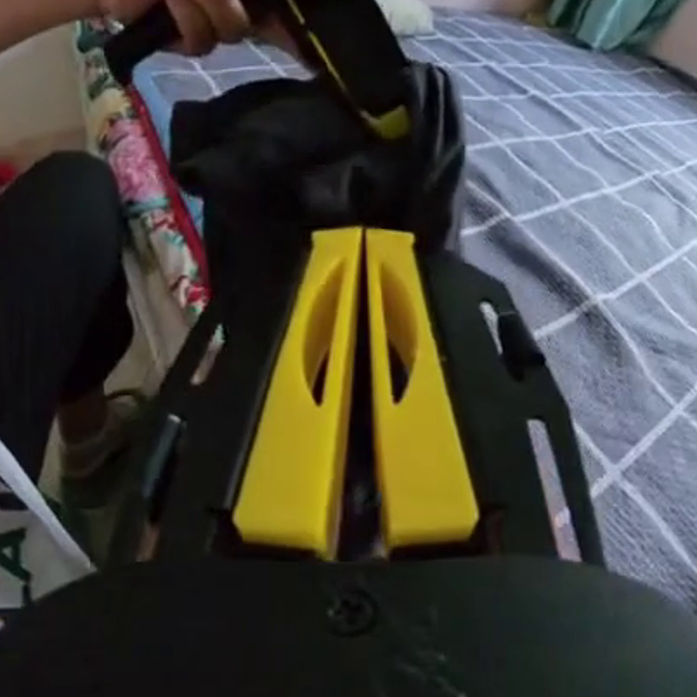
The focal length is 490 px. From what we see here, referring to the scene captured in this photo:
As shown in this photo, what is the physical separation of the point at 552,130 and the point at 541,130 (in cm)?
3.1

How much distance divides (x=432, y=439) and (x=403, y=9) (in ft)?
4.186

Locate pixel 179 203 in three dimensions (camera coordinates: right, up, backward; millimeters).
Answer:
(-211, 170, -561)

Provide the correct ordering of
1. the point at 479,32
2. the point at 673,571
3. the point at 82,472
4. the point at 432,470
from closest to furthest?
1. the point at 432,470
2. the point at 673,571
3. the point at 82,472
4. the point at 479,32

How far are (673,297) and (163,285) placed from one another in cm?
70.9

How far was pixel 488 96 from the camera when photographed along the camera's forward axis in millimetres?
942

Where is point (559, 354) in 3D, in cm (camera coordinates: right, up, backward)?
(24.4, -1.4, -53.9)

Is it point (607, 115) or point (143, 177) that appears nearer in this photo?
point (143, 177)

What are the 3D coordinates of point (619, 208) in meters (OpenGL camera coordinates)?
(0.486, 0.233, -0.758)

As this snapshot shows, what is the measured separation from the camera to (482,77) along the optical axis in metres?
1.018

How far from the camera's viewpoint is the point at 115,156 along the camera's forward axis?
611mm

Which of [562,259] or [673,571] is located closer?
[673,571]

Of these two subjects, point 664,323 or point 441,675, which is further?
point 664,323

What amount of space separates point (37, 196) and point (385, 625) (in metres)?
0.551

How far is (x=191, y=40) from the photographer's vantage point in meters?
0.194

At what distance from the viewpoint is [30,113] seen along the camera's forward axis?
108.3cm

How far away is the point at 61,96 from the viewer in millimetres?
1091

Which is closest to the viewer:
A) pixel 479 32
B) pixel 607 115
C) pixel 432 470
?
pixel 432 470

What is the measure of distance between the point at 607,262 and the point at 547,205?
0.451 ft

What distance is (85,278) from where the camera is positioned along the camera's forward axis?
1.565 ft

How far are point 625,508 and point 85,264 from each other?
603 mm

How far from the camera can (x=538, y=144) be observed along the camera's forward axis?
0.843 meters

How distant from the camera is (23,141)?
1.131m
